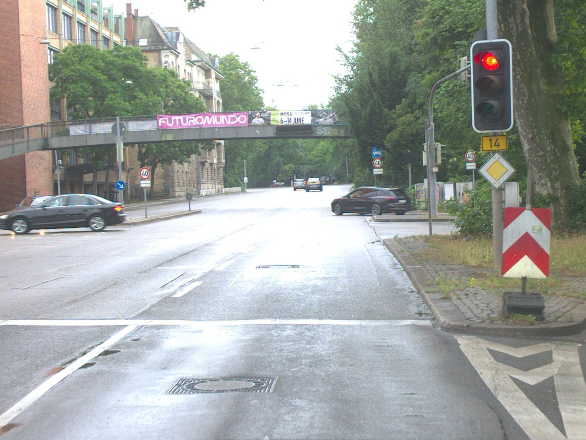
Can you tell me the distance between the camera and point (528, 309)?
1311 centimetres

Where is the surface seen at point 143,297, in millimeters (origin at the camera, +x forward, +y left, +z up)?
(17287, 2065, -1065)

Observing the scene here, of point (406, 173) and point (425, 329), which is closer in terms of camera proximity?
point (425, 329)

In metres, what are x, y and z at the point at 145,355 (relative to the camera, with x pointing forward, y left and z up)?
(11.34, 1.34, -1.22)

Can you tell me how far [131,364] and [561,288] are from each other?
7.69m

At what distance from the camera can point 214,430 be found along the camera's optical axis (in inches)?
309

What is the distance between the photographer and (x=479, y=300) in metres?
15.3

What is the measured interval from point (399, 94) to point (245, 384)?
63.9 metres

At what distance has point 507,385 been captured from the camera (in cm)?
981

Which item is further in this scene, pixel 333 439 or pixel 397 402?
pixel 397 402

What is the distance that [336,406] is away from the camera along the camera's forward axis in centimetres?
868

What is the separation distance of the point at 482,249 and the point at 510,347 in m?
13.1

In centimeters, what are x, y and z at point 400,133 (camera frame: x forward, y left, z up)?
(7098, -607, 484)

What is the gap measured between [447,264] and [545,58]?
37.2 ft

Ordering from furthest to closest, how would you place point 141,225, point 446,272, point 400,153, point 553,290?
point 400,153, point 141,225, point 446,272, point 553,290

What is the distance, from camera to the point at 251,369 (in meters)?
10.3

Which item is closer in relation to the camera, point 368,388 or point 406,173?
point 368,388

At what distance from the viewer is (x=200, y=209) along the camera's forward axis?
70834 mm

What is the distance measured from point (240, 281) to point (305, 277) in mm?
1295

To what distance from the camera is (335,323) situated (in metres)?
13.8

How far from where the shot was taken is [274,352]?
1155 centimetres

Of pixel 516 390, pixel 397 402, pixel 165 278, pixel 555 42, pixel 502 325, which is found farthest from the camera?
pixel 555 42

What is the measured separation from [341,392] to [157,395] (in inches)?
53.6
